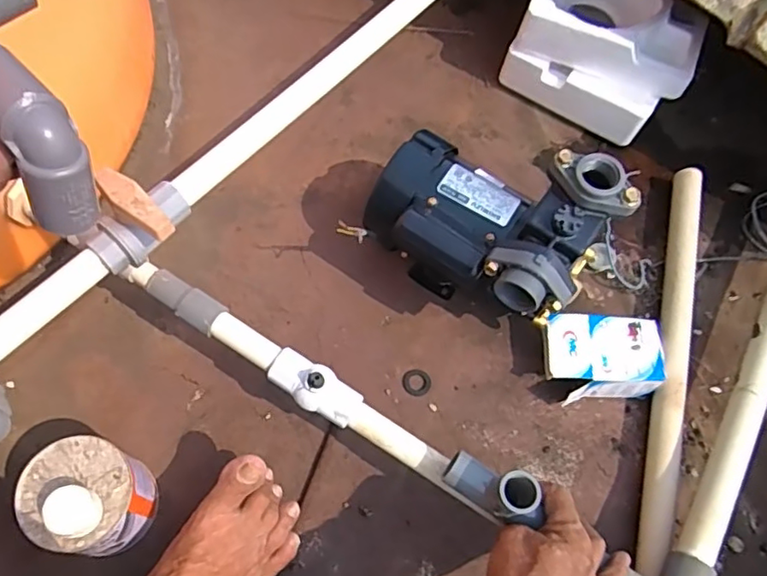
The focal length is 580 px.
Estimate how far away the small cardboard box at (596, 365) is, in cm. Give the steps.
Edges: (544, 359), (664, 359)
True size ≈ 13.4 cm
Apparent size = 664 − 544 = 120 px
Distance from the camera = focal length × true size / apparent size = 580 × 13.4 / 120 = 64.8 cm
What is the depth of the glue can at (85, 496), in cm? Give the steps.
Edges: (13, 496), (158, 496)
True size ≈ 13.5 cm
Apparent size = 158 − 13 = 145 px
Distance from the camera = focal length × true size / apparent size = 580 × 13.5 / 145 = 54.0 cm
